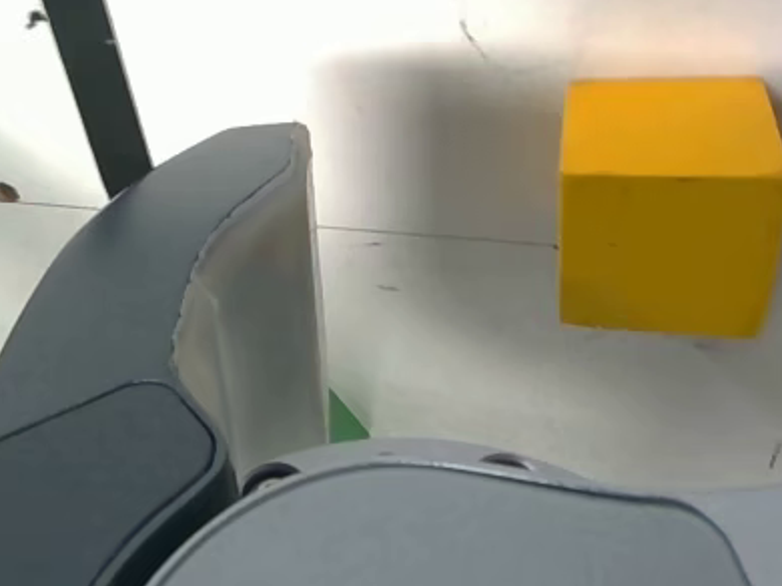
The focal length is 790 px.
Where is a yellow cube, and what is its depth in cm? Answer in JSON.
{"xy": [674, 163], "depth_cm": 14.5}
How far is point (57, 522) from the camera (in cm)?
6.4
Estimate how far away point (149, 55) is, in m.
0.211
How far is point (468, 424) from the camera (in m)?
0.260
